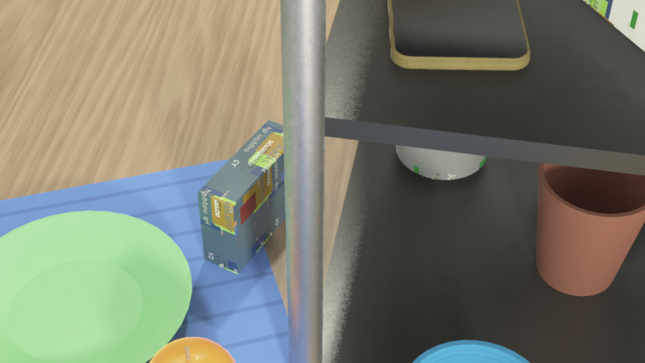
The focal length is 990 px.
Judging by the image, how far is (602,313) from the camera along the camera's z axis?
0.677 metres

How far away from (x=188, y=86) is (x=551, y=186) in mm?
351

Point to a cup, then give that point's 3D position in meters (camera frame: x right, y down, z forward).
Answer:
(582,235), at (0.167, 0.035, 0.639)

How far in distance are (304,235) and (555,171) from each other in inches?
8.55

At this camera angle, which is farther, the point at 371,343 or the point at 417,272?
the point at 417,272

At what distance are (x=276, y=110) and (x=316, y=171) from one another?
0.344 meters

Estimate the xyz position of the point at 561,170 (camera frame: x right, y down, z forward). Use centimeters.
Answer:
(16.5, -0.8, 68.5)

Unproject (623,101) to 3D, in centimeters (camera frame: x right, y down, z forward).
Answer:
(15.6, -4.1, 51.7)

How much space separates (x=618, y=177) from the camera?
2.237 feet

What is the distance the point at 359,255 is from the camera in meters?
0.715

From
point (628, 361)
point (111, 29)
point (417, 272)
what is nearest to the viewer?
point (628, 361)

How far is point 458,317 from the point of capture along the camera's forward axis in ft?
2.208

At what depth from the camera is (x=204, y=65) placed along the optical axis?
0.906 meters

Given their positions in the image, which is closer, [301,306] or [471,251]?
[301,306]

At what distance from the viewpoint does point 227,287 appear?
709 millimetres

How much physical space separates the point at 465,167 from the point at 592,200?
104 mm

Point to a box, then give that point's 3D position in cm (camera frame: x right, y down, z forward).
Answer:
(244, 200), at (-5.4, 1.3, 68.4)

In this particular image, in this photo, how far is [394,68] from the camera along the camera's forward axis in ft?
1.763

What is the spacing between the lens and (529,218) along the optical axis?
74.4 cm
